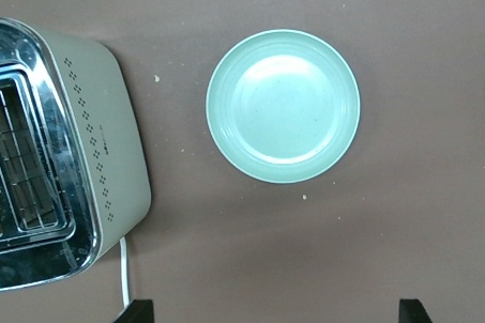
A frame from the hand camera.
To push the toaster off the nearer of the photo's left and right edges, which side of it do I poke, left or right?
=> right
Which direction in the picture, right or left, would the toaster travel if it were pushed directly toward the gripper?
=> right
